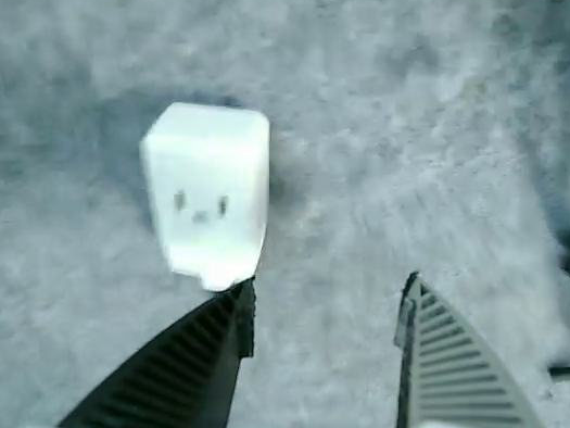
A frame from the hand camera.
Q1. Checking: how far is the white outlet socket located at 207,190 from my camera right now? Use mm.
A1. ~173 millimetres.

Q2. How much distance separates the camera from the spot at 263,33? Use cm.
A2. ~17.5 centimetres.

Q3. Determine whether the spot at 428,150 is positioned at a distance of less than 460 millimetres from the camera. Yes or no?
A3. Yes.

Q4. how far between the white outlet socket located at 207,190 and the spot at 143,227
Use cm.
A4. ~5.1 centimetres.

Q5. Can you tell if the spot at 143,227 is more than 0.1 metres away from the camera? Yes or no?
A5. Yes.

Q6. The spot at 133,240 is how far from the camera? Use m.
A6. ~0.212 metres.

